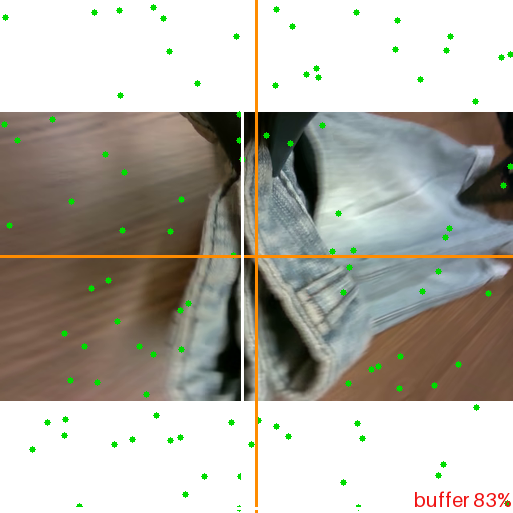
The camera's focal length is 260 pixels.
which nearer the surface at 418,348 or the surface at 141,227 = surface at 141,227
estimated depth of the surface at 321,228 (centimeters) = 26.7
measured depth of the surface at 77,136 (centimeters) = 21.5
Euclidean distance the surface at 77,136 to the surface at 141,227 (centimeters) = 9.2
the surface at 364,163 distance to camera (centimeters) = 30.9
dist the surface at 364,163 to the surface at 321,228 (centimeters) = 11.0
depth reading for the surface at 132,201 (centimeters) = 22.0
